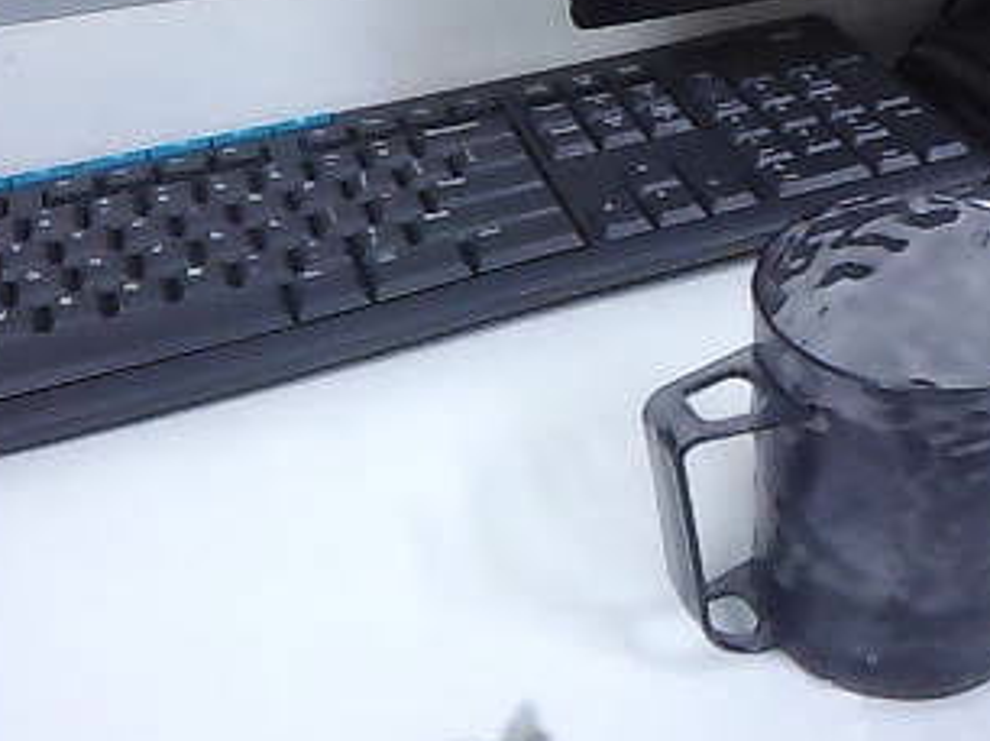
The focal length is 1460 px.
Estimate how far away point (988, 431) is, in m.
0.31
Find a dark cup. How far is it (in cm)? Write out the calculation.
Location: (923, 321)
Endpoints: (808, 667), (904, 198)
Span in the image = sqrt((904 - 808)**2 + (667 - 198)**2) = 479 px
Actual span ~ 11.9 cm
Distance from the camera = focal length * actual span / span in the image = 1460 * 11.9 / 479 = 36.3 cm
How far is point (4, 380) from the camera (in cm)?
43.1
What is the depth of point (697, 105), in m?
0.55
